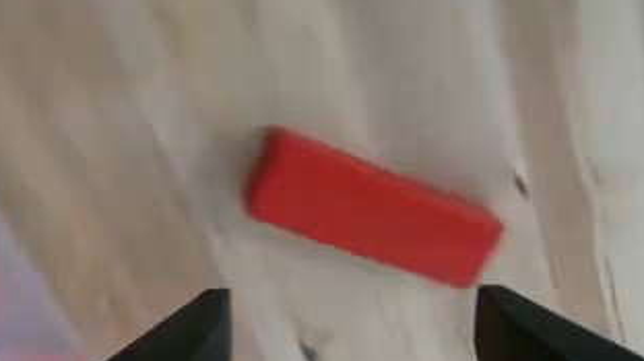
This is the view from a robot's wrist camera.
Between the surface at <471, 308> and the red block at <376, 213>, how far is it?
0.065 m.

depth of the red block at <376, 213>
0.198 m.

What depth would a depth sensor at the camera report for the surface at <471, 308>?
0.238 m.

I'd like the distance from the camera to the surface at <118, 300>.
0.207 m.

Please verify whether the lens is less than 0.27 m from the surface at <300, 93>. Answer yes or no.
Yes.

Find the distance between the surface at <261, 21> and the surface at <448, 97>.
0.062 m.

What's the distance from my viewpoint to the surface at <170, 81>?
0.185 m.

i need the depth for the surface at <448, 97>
0.205 m.

